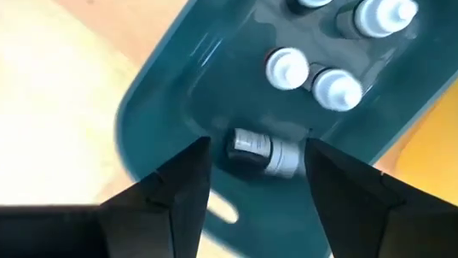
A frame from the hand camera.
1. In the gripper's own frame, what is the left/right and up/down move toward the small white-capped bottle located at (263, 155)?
right 0.5 cm / down 2.3 cm
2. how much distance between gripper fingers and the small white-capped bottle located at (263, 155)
4.1 cm
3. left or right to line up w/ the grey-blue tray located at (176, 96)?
left
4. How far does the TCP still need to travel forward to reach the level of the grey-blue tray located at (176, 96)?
4.7 cm
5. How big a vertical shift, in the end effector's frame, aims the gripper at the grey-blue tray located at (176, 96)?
up 0.6 cm
